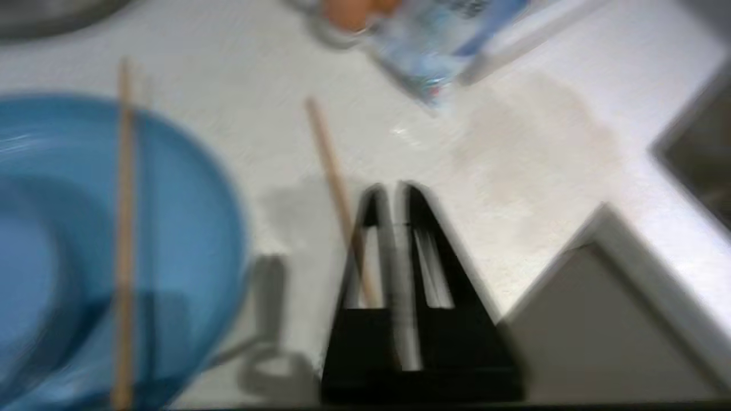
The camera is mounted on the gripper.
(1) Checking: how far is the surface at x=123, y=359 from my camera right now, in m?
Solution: 0.209 meters
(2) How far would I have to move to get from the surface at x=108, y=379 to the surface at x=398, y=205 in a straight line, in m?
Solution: 0.216 meters
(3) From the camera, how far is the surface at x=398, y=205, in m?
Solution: 0.297 meters
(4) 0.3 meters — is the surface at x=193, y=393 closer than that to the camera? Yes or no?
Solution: Yes
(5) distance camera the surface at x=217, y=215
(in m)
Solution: 0.244 meters
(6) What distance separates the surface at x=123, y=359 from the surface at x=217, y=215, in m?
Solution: 0.097 meters
